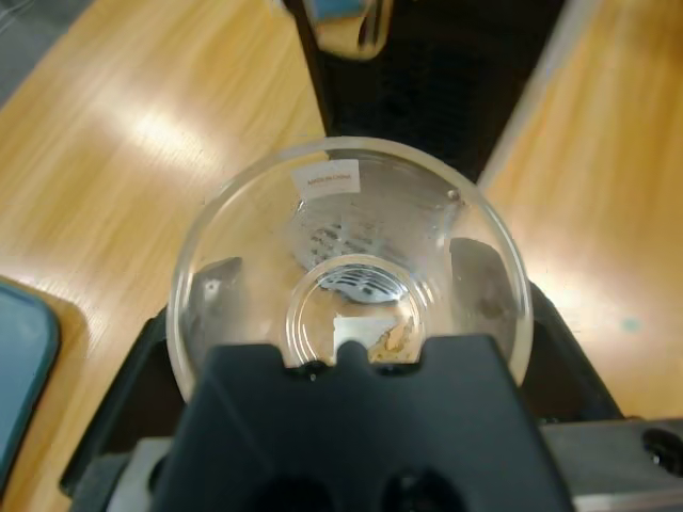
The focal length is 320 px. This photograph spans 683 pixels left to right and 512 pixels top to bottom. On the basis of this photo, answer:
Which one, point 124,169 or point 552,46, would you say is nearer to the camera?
point 552,46

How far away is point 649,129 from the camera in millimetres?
208

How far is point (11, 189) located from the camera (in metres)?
0.251

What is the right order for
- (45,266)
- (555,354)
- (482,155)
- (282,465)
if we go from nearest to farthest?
1. (282,465)
2. (555,354)
3. (482,155)
4. (45,266)

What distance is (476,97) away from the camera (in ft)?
0.379

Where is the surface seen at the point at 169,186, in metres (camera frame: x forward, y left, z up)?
(0.235, 0.133, 0.067)

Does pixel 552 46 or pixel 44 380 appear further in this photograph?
pixel 44 380

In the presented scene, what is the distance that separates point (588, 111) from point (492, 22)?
0.597ft

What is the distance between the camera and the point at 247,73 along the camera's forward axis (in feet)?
0.840

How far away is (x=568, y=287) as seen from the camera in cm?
18.6

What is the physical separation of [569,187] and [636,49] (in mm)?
136

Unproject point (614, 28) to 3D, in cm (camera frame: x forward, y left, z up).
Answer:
(23.3, -20.5, 19.1)

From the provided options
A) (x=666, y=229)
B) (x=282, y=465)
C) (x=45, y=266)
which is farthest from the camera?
(x=45, y=266)

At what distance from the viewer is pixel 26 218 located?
241 mm

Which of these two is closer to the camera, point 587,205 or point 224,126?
point 587,205

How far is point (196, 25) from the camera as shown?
10.92 inches

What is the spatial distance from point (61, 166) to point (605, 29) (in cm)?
44.1

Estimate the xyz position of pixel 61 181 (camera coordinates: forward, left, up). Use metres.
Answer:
(0.247, 0.227, 0.075)

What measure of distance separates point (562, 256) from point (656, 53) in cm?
18.7

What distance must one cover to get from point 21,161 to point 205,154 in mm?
168

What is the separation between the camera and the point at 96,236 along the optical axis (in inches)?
9.05

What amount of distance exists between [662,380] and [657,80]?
21.0cm

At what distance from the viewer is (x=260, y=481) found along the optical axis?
4.1 cm
